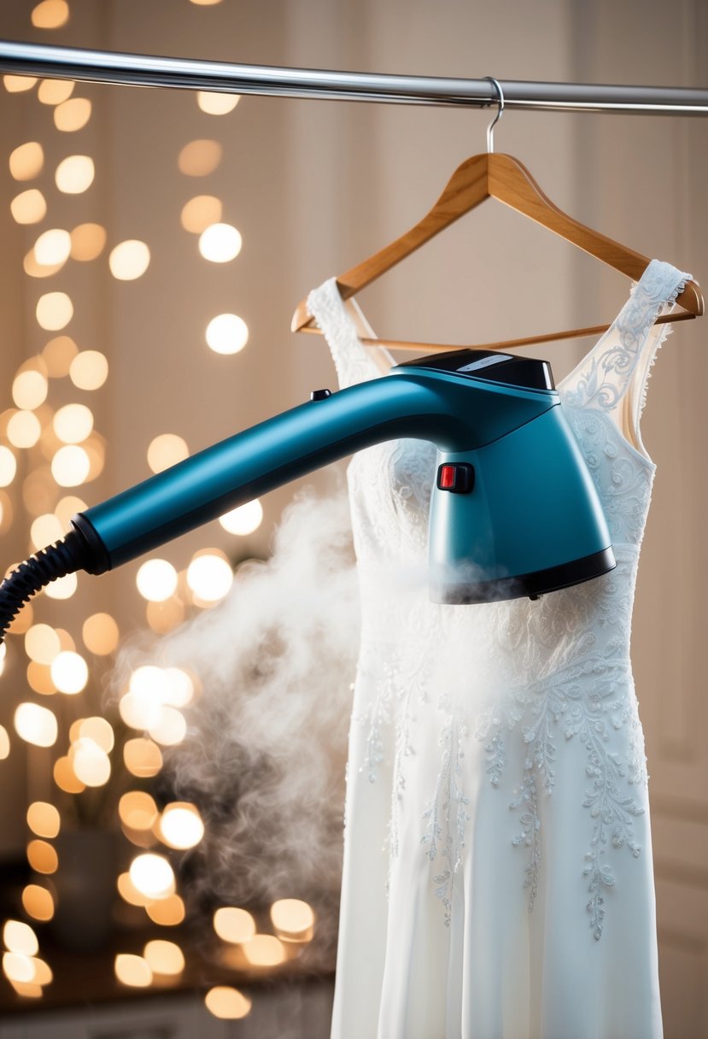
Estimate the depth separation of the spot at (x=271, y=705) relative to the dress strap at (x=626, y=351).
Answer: Relative to the dress strap at (x=626, y=351), the spot at (x=271, y=705) is further back by 0.37 metres.
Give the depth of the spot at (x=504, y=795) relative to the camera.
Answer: Along the camera's viewing axis, the spot at (x=504, y=795) is 1.41 metres out.
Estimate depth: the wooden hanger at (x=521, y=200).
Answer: Along the camera's viewing axis, the wooden hanger at (x=521, y=200) is 1.46 metres out.
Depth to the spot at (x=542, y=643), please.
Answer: Along the camera's viewing axis, the spot at (x=542, y=643) is 1.42 metres out.
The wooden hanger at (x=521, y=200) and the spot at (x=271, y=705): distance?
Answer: The segment joining the wooden hanger at (x=521, y=200) and the spot at (x=271, y=705) has a length of 0.73 metres.
